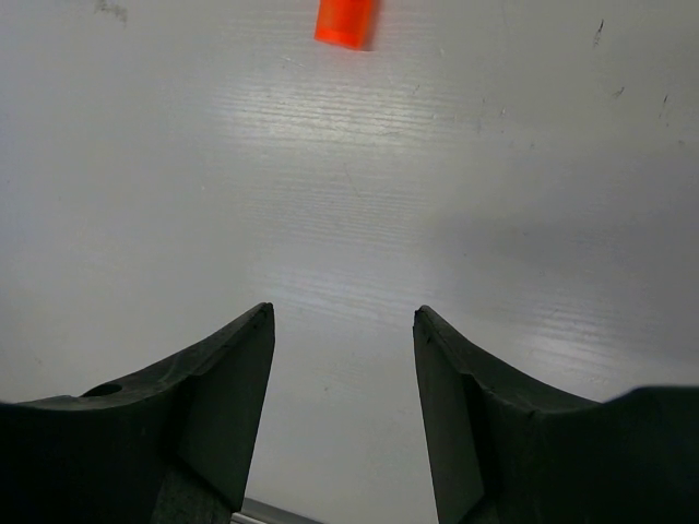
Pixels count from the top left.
Pixel (135, 85) appears at a camera distance of 28.1 cm.
A string stretched from pixel (518, 346) to pixel (634, 301) would measure 6.6 cm.
In camera coordinates, pixel (518, 346) has a depth of 25.4 cm.
